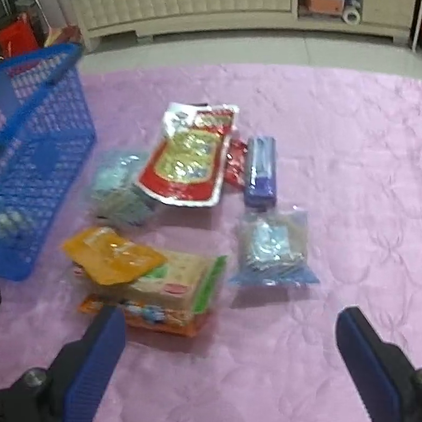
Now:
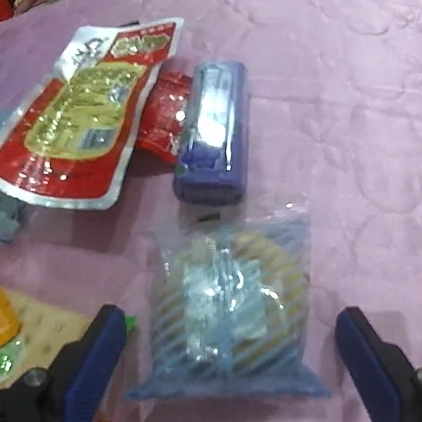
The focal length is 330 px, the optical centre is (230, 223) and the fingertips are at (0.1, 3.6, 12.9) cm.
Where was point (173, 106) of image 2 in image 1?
[236, 158]
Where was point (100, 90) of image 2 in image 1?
[194, 146]
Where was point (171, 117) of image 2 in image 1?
[236, 164]
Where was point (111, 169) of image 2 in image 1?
[211, 188]
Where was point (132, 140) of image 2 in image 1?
[221, 175]
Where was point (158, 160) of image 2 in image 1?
[233, 185]
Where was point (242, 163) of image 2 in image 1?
[276, 188]
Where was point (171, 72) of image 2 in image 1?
[233, 140]
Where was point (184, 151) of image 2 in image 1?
[249, 182]
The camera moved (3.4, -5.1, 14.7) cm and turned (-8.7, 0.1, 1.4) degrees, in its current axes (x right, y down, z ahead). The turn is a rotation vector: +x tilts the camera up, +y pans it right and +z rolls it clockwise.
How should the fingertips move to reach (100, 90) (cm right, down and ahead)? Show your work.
Match in image 1: (194, 146)
Lens distortion: too large to triangulate
Depth ≈ 16.1 cm
Right of the camera ≈ -7.2 cm
Down from the camera ≈ -7.3 cm
From the fingertips = (right, down, depth) - fingertips = (-7.2, -7.3, 16.1) - (0.1, 3.6, 12.9) = (-7.3, -10.9, 3.2) cm
Between the fingers? no
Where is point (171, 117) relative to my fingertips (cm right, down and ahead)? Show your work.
Match in image 1: (236, 164)
Lens distortion: small
With the camera's turn undone = (236, 164) rotated by (8.7, -0.1, -1.4) degrees = (234, 110)
Disparity in x = 234 - 171 = 63 px
Pixels from centre = 234 - 230 = 4 px
Depth = (focal length · move right - pixels from centre · move ahead) / disparity = (330 · 3.4 - 4 · 14.7) / 63 = (1122 - 58.8) / 63 = 1063.2 / 63 = 16.9 cm
Right of the camera ≈ -3.2 cm
Down from the camera ≈ -5.6 cm
From the fingertips = (right, down, depth) - fingertips = (-3.2, -5.6, 16.9) - (0.1, 3.6, 12.9) = (-3.3, -9.2, 4.0) cm
Between the fingers? no
